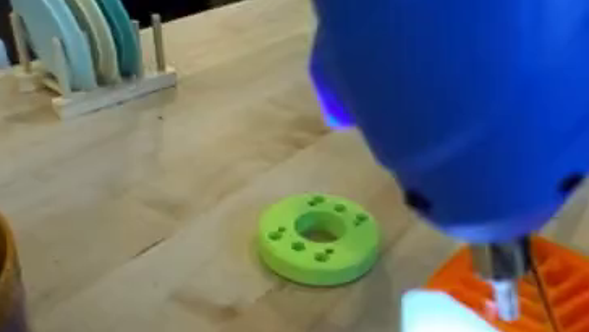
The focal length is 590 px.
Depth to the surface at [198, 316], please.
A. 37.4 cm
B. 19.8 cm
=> A
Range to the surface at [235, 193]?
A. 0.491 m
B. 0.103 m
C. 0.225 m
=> A
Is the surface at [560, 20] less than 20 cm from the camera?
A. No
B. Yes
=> B
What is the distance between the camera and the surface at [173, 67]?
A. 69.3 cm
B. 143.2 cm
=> A
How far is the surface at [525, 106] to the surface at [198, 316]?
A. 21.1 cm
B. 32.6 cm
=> B
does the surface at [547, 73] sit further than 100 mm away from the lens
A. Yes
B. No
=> B
